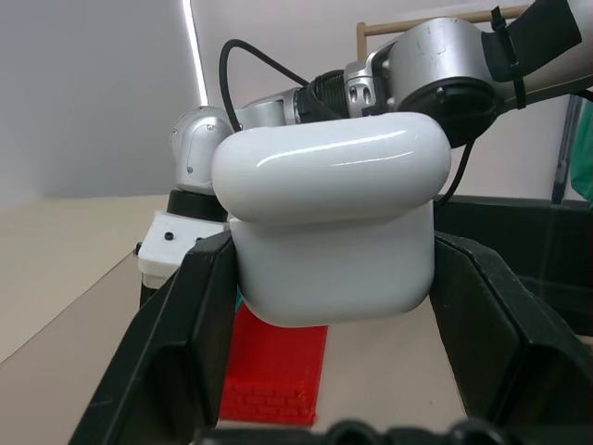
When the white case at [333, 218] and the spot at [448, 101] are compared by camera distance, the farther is the spot at [448, 101].
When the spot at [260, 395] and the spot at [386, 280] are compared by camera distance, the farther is the spot at [260, 395].
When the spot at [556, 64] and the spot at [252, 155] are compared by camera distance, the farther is the spot at [556, 64].
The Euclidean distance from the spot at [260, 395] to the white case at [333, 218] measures 189mm.
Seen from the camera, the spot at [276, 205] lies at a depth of 76mm.
